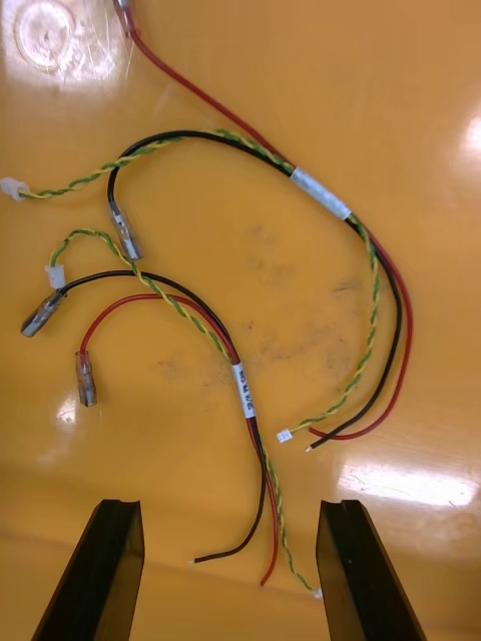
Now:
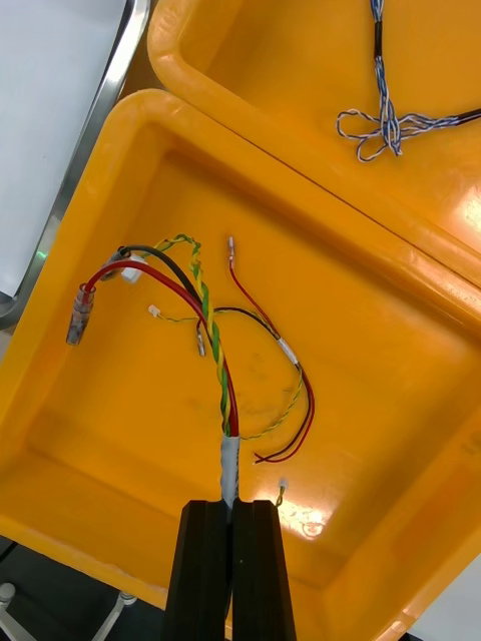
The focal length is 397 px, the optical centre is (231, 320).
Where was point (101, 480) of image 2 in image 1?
[63, 542]
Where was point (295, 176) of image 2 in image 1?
out of view
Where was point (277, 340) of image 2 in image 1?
[290, 175]
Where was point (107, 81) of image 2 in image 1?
out of view
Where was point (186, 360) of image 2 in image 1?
[121, 283]
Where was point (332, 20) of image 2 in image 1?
out of view
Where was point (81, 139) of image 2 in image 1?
out of view
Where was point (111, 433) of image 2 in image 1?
[45, 461]
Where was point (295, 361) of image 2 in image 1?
[344, 212]
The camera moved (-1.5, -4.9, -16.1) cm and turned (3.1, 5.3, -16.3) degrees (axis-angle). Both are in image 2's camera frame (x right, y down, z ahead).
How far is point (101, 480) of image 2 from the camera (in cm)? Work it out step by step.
Match in image 1: (63, 542)
Lens distortion: small
With the camera's turn undone = (63, 542) rotated by (-3.1, -5.3, 16.3) degrees = (-53, 517)
Disparity in x = -53 − 101 = -154 px
Pixels from centre = -53 − 231 = -284 px
Depth = (focal length × move right − pixels from centre × move ahead) ÷ disparity = (397 × (-1.5) − (-284) × (-16.1)) ÷ (-154) = (-595.5 − 4572.4) ÷ (-154) = -5167.9 ÷ (-154) = 33.6 cm
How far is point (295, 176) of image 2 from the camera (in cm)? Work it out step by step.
Match in image 1: out of view, so can't triangulate
Depth by eye ≈ 20.6 cm
